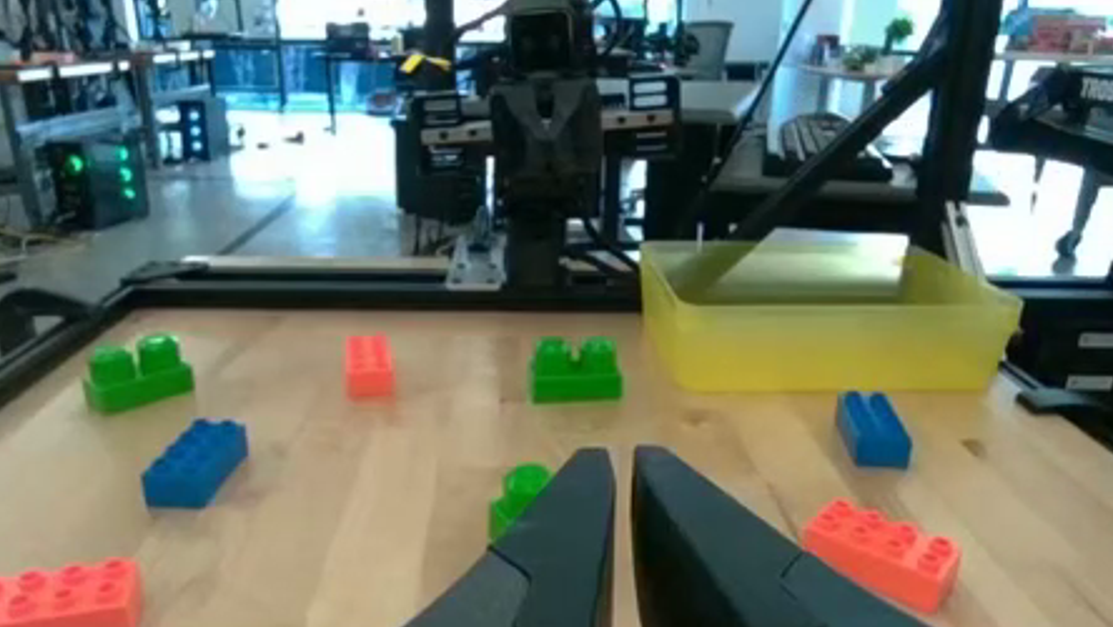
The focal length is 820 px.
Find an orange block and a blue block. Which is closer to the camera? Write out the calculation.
Orange block: pixel (896, 560), depth ≈ 36.8 cm
Blue block: pixel (199, 460), depth ≈ 44.0 cm
Compare the depths: 36.8 < 44.0
Answer: orange block
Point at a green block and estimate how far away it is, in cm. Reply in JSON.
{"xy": [126, 384], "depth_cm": 53.4}
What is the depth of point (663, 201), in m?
1.077
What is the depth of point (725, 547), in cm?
7.5
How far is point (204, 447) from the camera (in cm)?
45.1
